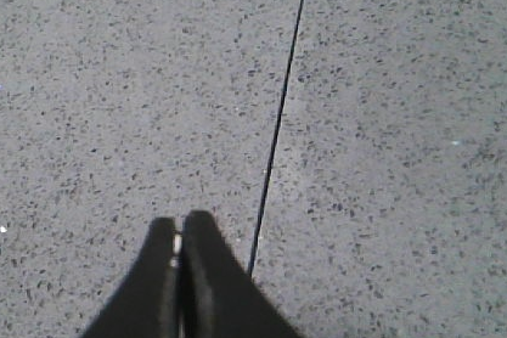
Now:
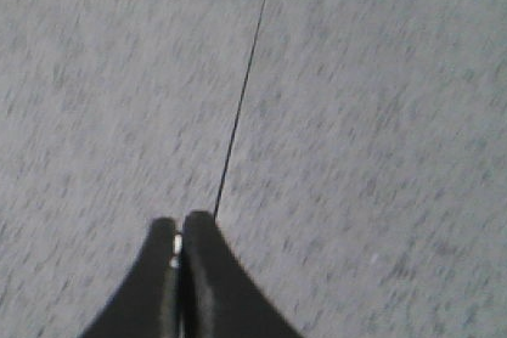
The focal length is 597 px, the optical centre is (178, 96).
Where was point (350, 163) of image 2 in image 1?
[428, 45]
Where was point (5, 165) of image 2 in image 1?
[64, 61]
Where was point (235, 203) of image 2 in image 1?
[303, 90]
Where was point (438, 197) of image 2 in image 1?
out of view
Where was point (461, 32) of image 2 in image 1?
out of view
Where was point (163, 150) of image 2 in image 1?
[225, 39]
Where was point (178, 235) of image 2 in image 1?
on the gripper
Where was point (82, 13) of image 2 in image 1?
out of view
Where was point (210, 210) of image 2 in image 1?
[278, 99]
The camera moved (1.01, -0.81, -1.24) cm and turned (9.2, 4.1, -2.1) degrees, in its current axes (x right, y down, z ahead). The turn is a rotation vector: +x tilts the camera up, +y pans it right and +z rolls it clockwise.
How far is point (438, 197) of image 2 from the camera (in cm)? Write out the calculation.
In image 1: out of view, so can't triangulate
Depth ~ 28.8 cm
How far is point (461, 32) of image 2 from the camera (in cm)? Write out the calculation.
In image 1: out of view, so can't triangulate
Depth ~ 37.5 cm
